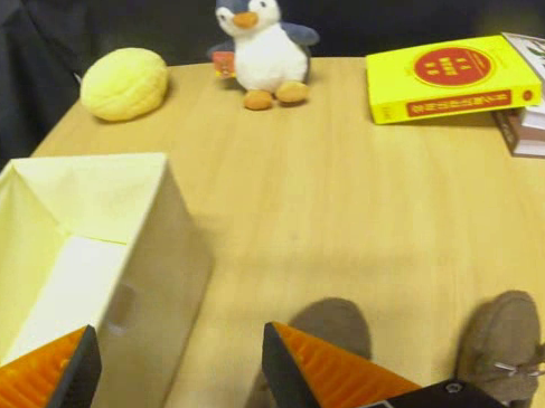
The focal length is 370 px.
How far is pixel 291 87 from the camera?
54.1 centimetres

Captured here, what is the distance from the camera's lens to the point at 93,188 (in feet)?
0.978

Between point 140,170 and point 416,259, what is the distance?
0.292m

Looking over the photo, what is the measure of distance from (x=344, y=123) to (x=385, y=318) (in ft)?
1.055

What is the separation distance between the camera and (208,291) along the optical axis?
14.48 inches

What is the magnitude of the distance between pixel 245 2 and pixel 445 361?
563mm

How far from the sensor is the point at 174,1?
704mm

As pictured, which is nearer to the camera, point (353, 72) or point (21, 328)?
point (21, 328)

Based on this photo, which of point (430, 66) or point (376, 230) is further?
point (430, 66)

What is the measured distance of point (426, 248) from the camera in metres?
0.373

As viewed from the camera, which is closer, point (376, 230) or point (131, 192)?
point (131, 192)

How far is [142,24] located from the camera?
2.547ft

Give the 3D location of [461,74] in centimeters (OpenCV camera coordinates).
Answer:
(28.9, -20.0, 45.1)

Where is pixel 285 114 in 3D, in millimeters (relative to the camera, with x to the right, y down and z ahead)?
(25, -156, 553)

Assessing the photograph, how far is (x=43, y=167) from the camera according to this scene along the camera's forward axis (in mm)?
285

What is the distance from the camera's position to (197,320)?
343 millimetres

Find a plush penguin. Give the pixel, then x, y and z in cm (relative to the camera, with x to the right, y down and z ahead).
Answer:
(265, 47), at (0.2, -27.1, 51.6)

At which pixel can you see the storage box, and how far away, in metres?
(73, 268), 0.376 metres

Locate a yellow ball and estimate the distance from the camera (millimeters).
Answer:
(124,84), 532 millimeters

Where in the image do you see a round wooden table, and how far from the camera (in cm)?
[397, 212], 40.9 cm

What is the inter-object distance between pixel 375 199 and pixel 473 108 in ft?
0.709
